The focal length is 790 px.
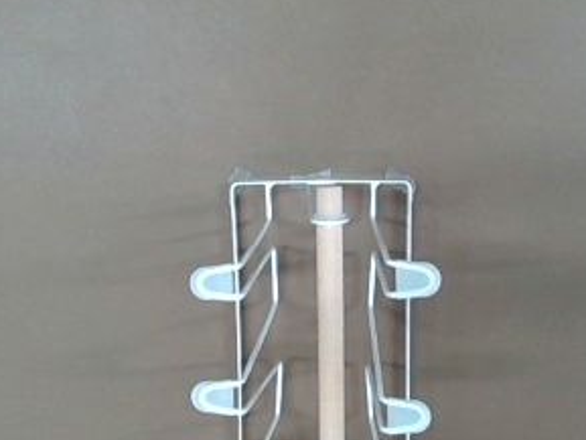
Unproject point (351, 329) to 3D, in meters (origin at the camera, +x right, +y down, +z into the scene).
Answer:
(0.044, 0.083, 0.595)

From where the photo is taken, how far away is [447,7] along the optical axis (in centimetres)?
56.0

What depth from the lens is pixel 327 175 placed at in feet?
1.90

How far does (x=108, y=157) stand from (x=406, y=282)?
261mm

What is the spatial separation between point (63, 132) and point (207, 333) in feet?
0.60

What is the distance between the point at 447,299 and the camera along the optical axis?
0.59 meters

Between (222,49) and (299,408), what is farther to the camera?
(299,408)

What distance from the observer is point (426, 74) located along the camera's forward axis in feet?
1.86

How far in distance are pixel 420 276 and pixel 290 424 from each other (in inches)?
9.12

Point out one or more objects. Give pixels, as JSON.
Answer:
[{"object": "cup holder", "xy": [317, 376]}]

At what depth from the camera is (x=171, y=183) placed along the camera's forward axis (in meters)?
0.58

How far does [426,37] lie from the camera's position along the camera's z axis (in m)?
0.56

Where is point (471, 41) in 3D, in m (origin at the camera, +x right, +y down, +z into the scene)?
(0.128, -0.128, 0.563)

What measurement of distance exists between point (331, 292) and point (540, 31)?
27.5cm

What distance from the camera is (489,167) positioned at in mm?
576

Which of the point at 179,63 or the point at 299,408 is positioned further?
the point at 299,408

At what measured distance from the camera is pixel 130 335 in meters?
0.60
